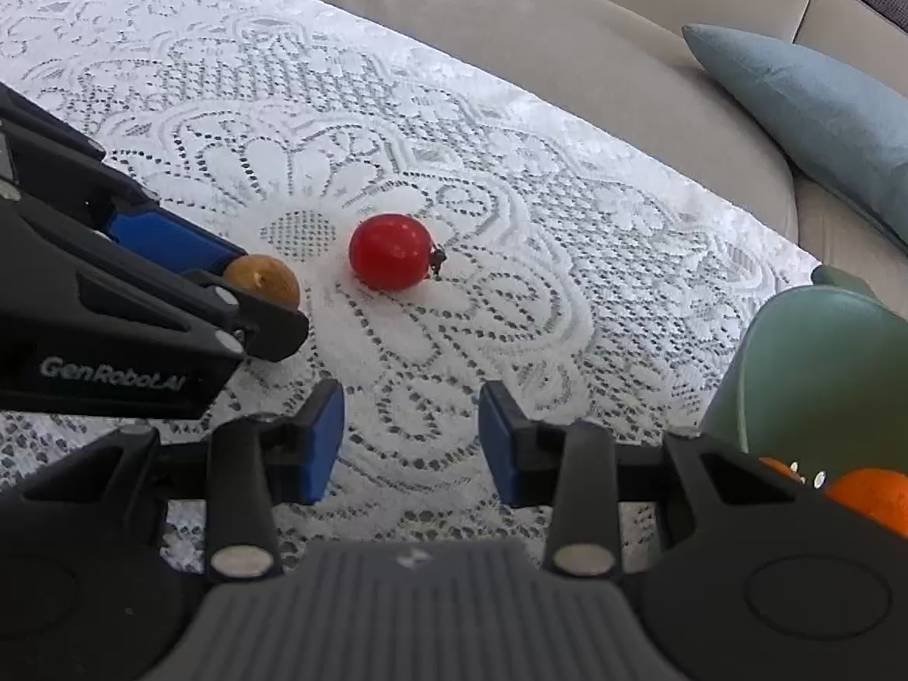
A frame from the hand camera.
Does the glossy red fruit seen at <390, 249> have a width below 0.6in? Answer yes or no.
no
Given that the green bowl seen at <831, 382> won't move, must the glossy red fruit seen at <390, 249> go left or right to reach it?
right
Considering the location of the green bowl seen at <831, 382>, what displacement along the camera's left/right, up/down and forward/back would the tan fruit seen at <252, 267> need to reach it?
8.4in to the right, then 1.8in down, then 0.1in back
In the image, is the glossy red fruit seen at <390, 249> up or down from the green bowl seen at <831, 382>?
up
